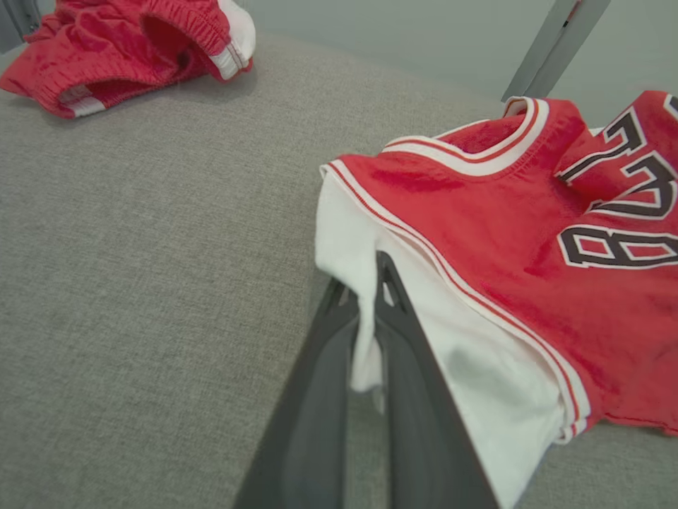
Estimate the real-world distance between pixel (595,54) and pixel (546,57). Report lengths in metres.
about 0.08 m
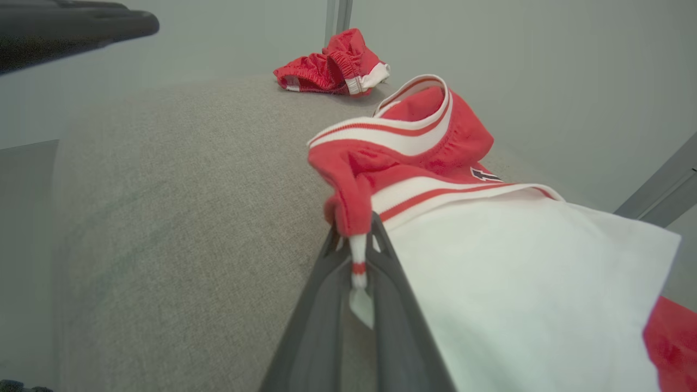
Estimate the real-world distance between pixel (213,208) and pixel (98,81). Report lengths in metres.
about 0.71 m
